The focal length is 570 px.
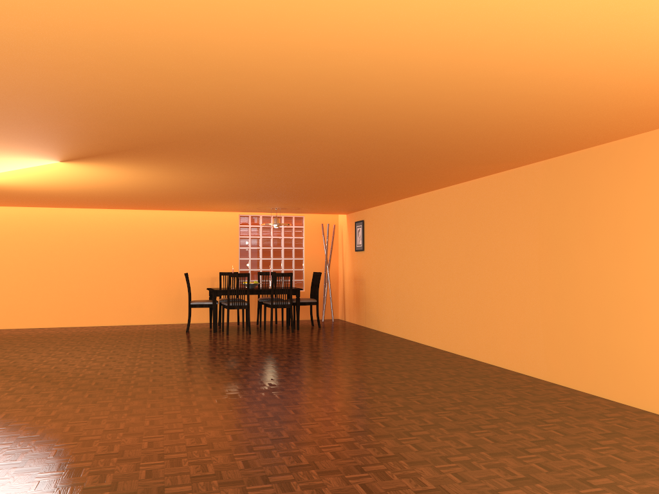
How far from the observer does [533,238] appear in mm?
4574

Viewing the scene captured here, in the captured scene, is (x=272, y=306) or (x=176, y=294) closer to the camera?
(x=272, y=306)

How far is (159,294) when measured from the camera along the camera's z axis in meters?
8.76

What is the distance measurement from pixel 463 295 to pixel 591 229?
184cm

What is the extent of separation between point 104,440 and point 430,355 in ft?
11.5

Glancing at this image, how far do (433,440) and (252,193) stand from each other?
4.16 metres

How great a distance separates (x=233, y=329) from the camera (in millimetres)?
8001

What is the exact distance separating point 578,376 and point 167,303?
20.9 ft

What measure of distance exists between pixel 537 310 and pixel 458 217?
1.49 metres

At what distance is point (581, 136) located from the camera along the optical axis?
11.9ft

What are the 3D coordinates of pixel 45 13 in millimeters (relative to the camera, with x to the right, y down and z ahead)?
(-919, -754, 1845)

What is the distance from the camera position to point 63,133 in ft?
11.5

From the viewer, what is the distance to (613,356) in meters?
3.76

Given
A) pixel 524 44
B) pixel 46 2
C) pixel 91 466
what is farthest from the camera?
pixel 91 466

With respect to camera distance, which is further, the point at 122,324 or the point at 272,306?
the point at 122,324

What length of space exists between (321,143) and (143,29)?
76.6 inches

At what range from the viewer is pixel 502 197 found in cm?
500

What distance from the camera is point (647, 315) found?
138 inches

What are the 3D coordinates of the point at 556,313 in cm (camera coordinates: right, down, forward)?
(171, 50, 431)

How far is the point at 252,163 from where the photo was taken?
14.9 ft

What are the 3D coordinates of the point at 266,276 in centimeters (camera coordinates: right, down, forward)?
(-96, 45, 874)

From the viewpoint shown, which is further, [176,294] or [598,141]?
[176,294]

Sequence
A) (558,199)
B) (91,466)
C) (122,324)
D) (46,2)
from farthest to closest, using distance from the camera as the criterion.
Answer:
1. (122,324)
2. (558,199)
3. (91,466)
4. (46,2)
